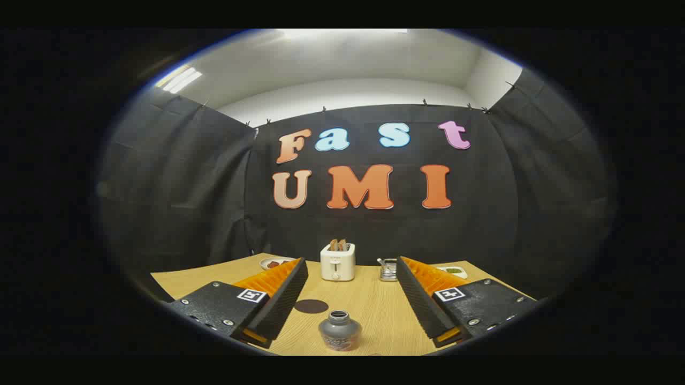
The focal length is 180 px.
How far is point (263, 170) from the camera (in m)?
1.11
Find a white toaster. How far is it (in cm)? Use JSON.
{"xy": [337, 262], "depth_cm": 61.7}
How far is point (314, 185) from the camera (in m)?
1.01
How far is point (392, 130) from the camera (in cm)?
91.8
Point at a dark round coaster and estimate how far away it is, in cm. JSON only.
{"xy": [311, 306], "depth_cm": 44.3}
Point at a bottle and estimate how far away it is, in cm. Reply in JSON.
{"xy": [339, 330], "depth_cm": 25.2}
